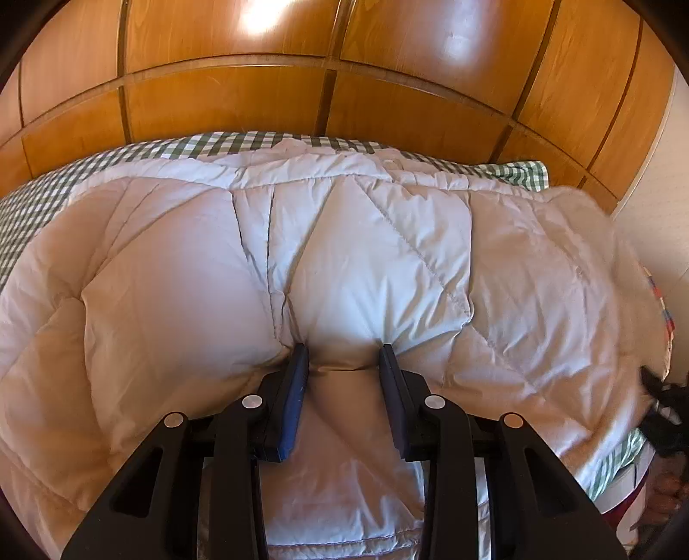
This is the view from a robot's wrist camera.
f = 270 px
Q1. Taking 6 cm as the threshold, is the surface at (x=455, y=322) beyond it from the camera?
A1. yes

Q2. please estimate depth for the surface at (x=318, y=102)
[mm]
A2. 350 mm

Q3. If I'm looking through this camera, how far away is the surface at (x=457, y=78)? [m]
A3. 0.318 m

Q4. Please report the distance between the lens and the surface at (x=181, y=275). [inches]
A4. 4.3 in

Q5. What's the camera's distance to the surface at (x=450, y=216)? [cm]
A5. 15.8 cm

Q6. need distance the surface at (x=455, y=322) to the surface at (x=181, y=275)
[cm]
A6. 13.7 cm

